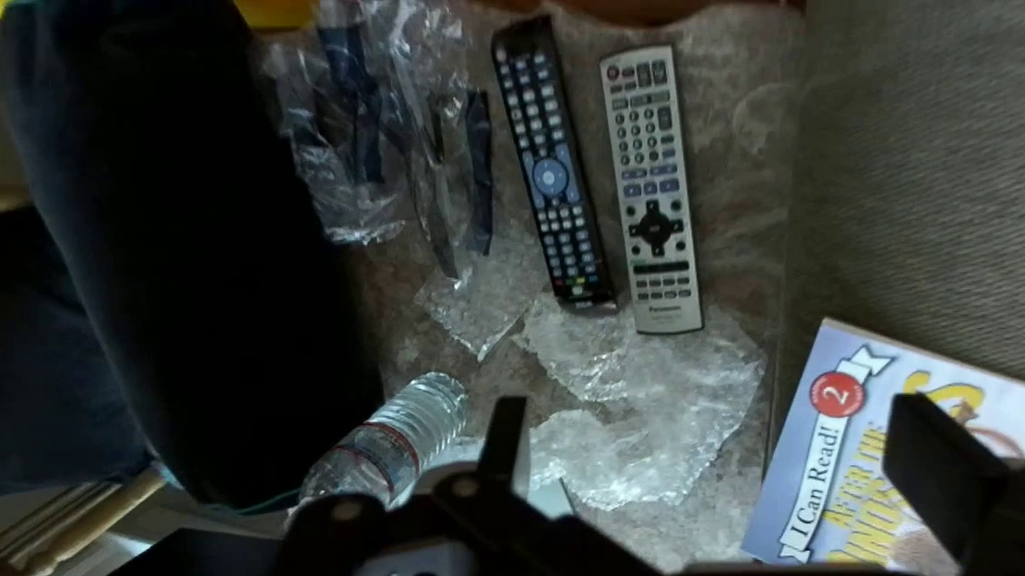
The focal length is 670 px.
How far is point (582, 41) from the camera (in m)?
0.455
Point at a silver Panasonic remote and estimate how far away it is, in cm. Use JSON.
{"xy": [652, 194], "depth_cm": 45.9}
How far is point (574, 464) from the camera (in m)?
0.542
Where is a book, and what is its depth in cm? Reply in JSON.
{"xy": [847, 453], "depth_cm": 34.1}
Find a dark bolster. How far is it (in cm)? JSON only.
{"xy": [192, 272], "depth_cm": 48.5}
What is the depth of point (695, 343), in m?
0.492
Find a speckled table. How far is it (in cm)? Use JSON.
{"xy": [742, 245], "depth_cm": 47.3}
